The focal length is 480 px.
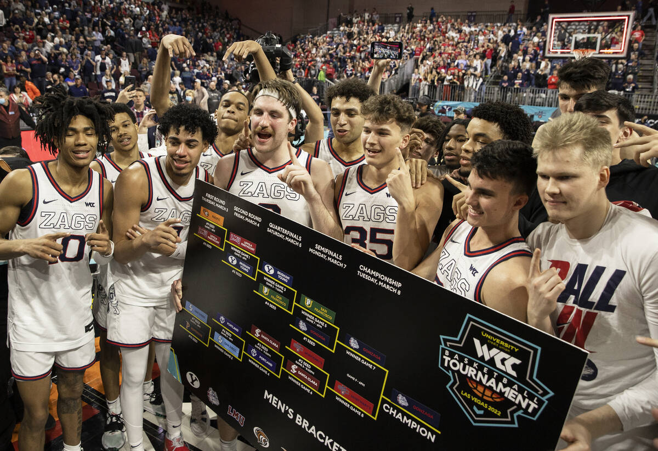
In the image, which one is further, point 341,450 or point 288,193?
point 288,193

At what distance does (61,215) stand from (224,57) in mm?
1606

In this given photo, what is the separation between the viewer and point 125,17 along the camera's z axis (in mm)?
21828

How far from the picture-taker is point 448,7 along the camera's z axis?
96.6ft

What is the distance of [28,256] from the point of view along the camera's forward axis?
285cm

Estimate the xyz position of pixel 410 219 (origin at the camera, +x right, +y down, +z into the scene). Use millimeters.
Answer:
(430, -33, 2506)

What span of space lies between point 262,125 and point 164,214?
83 cm

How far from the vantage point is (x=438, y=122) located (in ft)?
15.2

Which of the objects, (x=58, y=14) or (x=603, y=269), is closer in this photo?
(x=603, y=269)

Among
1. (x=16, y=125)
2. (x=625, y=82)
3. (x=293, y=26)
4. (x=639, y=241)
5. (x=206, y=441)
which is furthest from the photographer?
(x=293, y=26)

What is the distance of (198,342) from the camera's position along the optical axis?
8.43ft

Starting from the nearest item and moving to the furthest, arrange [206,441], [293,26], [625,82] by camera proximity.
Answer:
[206,441], [625,82], [293,26]

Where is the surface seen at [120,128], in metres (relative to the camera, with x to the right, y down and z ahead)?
(-1.75, -0.81, 4.02)

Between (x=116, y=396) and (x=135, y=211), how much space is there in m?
1.54

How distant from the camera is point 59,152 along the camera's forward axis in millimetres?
2965

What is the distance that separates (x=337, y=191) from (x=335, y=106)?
104 centimetres

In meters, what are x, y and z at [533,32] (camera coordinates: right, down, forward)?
(9.57, -9.03, 22.36)

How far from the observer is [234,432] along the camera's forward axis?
10.0 feet

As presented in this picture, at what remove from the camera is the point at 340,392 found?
194 centimetres

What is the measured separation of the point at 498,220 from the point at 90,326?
2615mm

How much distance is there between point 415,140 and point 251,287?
178 cm

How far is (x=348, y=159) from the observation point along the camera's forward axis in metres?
3.86

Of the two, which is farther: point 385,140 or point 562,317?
point 385,140
